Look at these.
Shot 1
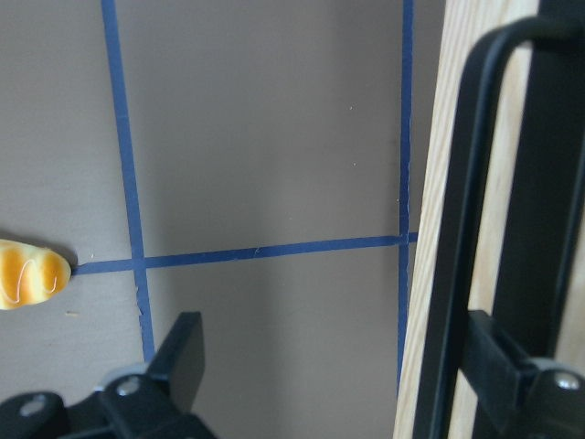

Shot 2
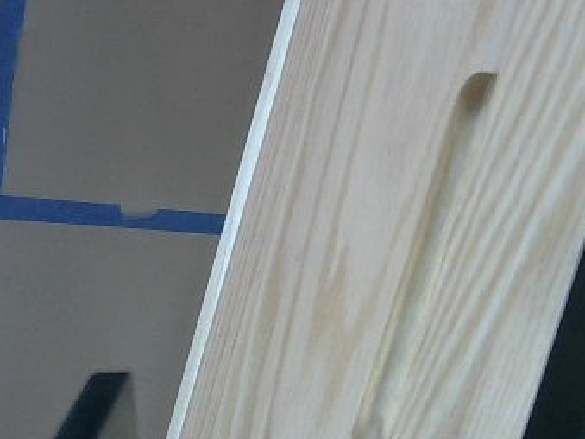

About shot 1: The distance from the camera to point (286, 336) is 40.2 cm.
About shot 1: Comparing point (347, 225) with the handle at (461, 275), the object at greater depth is point (347, 225).
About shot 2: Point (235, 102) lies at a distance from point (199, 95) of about 1.7 cm.
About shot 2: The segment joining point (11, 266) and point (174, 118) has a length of 9.2 cm.
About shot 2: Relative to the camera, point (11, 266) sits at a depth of 33.8 cm.
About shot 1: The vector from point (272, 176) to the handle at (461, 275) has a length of 25.5 cm.
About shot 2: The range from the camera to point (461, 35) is 23.2 cm.
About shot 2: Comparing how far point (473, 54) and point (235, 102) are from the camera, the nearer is point (473, 54).
